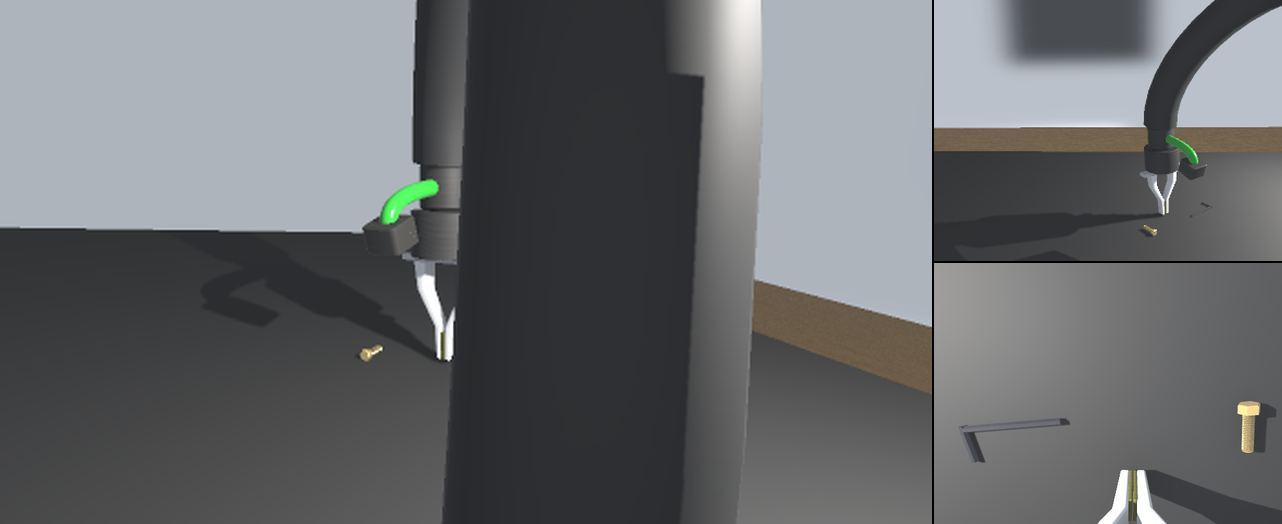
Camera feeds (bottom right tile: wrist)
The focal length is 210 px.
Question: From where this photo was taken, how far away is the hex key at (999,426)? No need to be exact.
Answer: roughly 12cm

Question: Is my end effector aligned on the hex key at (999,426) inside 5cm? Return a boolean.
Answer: false

